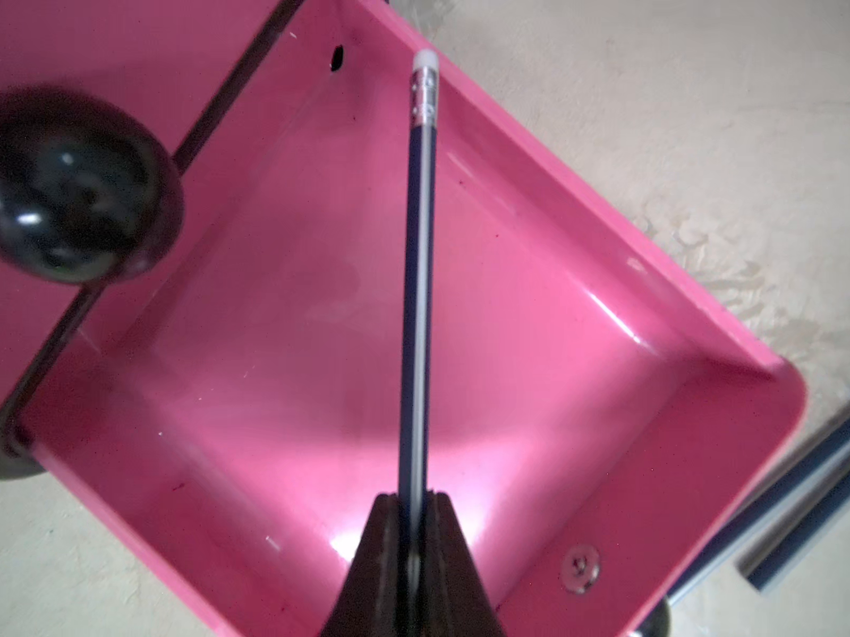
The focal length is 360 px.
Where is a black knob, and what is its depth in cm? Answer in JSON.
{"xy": [61, 178], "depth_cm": 5.5}
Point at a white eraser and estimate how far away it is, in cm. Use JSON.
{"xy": [426, 58], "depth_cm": 8.8}
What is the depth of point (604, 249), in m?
0.121
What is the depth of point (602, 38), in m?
0.146
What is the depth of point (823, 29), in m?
0.142
